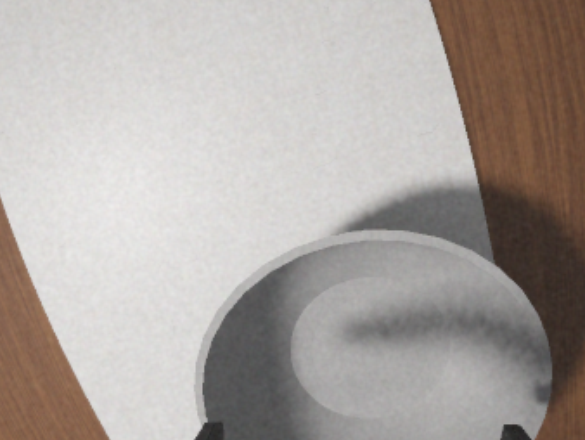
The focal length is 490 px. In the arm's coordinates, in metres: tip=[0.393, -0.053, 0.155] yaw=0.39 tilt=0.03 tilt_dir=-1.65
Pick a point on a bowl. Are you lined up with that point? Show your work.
Bowl: pixel (372, 378)
Where the gripper would land: (360, 347)
Gap right in the image ≈ 0.006 m
Gap up in the image ≈ -0.015 m
Image right, in the arm's axes = (cos(yaw), sin(yaw)) = (cos(0.39), sin(0.39)) = (0.925, 0.380)
Image up, in the arm's axes = (-sin(yaw), cos(yaw)) = (-0.380, 0.925)
Move = gap right × image right + gap up × image up = 0.006 × (0.925, 0.380) + (-0.015) × (-0.380, 0.925) = (0.011, -0.012) m
New position = tip + move = (0.393, -0.053) + (0.011, -0.012) = (0.404, -0.065) m
Length of the move = √(0.011² + (-0.012)²) = 0.016 m
Lined up (within 0.02 m)? 0.016 < 0.02, so yes
